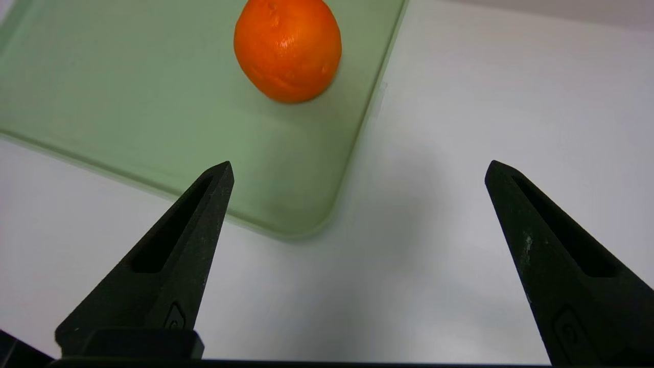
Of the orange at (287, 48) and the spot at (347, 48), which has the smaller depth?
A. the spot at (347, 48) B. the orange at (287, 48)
B. the orange at (287, 48)
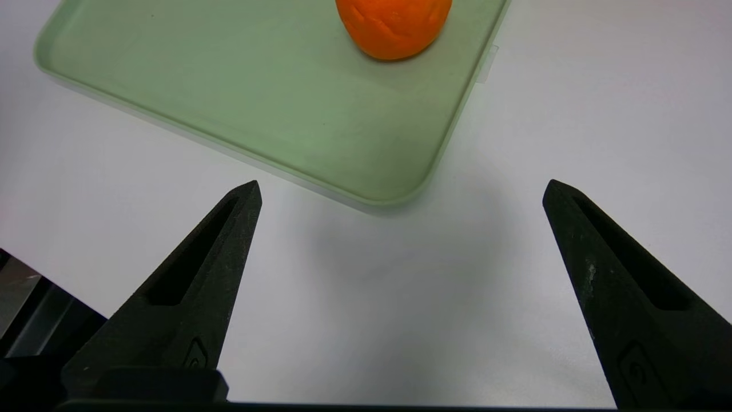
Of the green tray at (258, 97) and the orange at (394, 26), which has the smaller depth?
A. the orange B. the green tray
A. the orange
